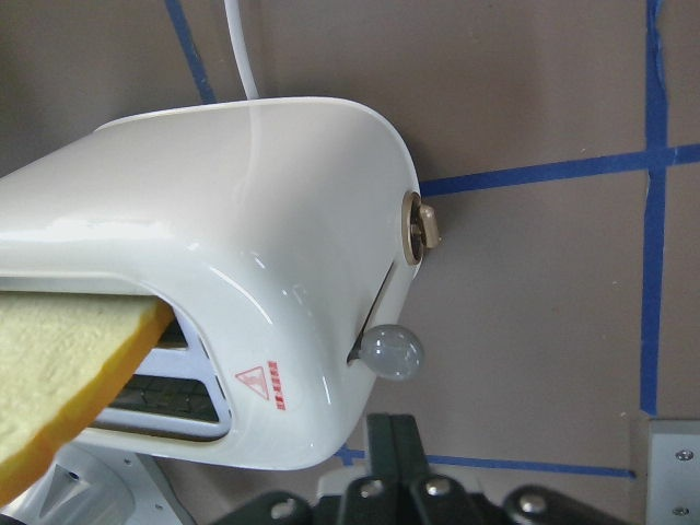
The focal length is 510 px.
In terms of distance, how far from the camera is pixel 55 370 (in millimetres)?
182

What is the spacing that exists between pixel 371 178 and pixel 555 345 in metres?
0.18

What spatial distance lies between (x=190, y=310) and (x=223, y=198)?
0.04m

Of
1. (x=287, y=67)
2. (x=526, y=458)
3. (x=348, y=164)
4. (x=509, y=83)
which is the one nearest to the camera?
(x=348, y=164)

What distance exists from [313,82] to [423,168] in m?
0.08

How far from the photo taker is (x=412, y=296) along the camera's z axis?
34.8cm

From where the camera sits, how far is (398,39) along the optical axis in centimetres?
26.4

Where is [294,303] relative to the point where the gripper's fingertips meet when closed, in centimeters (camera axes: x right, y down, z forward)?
(-3.2, -4.5, 1.5)

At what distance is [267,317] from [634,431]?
308 millimetres

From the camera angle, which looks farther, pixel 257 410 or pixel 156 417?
pixel 156 417

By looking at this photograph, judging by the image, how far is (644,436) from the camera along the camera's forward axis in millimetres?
353

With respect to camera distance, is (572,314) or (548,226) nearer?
(548,226)

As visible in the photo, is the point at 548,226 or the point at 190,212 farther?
the point at 548,226

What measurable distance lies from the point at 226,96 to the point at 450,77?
0.14 metres

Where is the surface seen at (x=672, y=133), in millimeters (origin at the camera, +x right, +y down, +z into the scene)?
(157, -62, 250)

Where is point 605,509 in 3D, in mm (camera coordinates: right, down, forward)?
(200, 202, 405)

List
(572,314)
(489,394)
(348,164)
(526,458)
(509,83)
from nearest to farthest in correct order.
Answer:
(348,164) → (509,83) → (572,314) → (489,394) → (526,458)

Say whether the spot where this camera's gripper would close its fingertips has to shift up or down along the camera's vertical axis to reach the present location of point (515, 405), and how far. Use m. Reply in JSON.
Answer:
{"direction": "down", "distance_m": 0.048}

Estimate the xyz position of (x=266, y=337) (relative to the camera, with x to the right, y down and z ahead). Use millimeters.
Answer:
(-31, 27, 174)

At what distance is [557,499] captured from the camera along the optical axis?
0.348ft

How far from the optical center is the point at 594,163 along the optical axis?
0.27m

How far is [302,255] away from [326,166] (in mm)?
53

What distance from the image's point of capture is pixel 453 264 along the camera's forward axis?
325mm

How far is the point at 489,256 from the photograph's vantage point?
0.32 m

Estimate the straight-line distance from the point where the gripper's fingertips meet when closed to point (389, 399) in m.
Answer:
0.26

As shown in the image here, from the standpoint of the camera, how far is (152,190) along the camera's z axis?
202 mm

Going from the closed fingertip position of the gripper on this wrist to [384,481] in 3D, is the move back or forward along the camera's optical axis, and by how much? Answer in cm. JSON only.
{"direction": "back", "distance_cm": 4.4}
